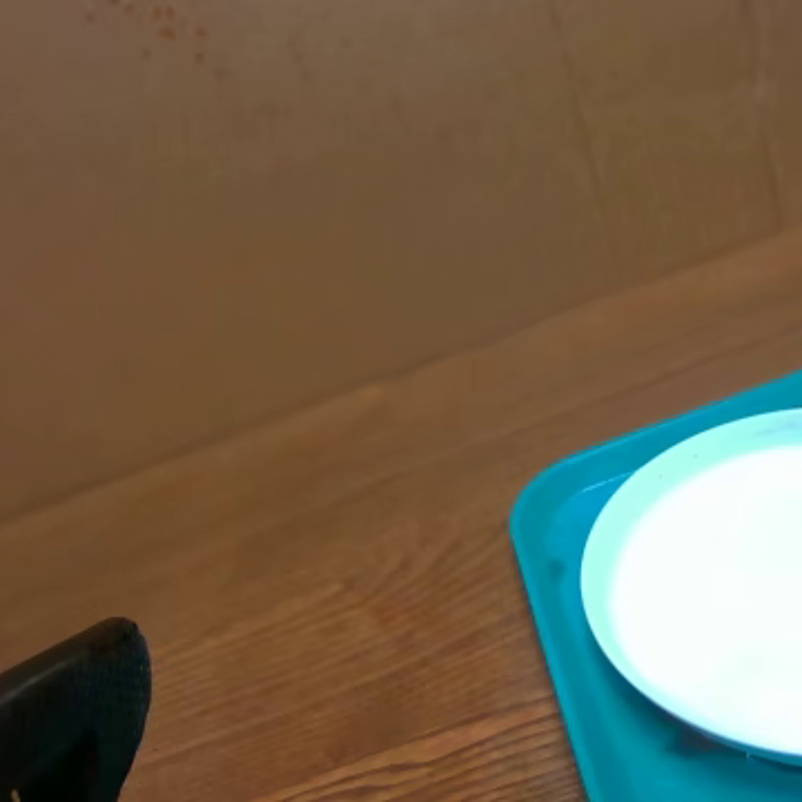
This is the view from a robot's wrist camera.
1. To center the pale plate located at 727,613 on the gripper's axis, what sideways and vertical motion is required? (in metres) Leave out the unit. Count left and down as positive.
(-0.092, 0.134)
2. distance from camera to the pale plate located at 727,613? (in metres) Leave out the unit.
0.294
